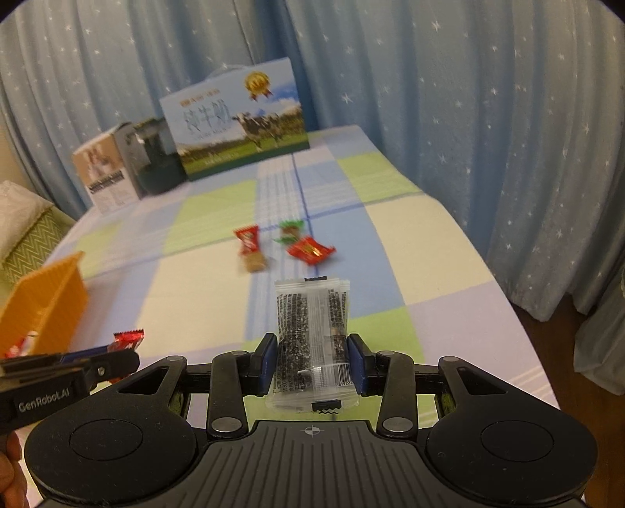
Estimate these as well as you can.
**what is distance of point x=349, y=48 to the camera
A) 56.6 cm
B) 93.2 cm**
A) 56.6 cm

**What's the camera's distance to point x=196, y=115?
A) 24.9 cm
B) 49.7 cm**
B) 49.7 cm

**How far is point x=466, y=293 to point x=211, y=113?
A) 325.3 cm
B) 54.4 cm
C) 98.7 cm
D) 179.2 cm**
B) 54.4 cm

